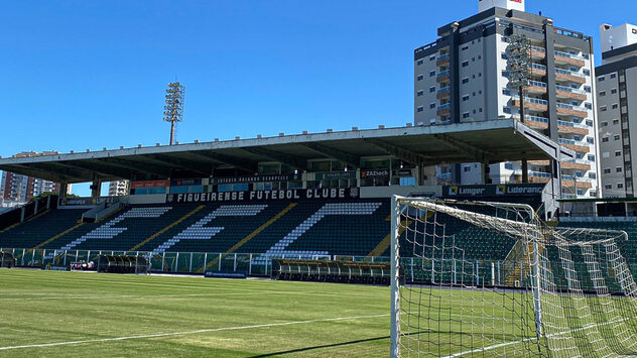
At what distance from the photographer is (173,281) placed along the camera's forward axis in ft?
85.7

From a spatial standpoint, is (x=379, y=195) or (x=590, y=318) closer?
(x=590, y=318)

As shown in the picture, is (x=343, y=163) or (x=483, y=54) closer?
(x=343, y=163)

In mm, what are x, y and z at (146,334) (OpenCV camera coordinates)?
(-2718, 2455, 8085)

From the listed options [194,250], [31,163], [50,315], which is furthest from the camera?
[31,163]

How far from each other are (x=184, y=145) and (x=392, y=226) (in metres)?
41.8

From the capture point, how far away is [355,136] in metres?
40.4

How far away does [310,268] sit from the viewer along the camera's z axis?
108 ft

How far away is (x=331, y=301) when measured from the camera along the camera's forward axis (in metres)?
17.0

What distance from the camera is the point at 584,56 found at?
79481 mm

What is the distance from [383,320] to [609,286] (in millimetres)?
8057

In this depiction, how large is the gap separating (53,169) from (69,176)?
123 inches

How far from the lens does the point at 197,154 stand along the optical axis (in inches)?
1923

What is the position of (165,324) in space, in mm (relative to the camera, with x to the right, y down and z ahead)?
(-2806, 2668, 9401)

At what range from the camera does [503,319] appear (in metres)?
12.2

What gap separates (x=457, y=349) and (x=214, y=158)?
144ft

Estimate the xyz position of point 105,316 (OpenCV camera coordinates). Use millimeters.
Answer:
(-4260, 2740, 10216)

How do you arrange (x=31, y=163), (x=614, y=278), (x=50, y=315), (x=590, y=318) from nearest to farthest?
1. (x=50, y=315)
2. (x=590, y=318)
3. (x=614, y=278)
4. (x=31, y=163)

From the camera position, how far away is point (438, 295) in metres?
19.9

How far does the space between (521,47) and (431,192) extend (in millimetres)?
21604

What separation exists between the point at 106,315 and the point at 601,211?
41655 millimetres

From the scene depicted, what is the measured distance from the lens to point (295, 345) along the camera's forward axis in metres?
7.70
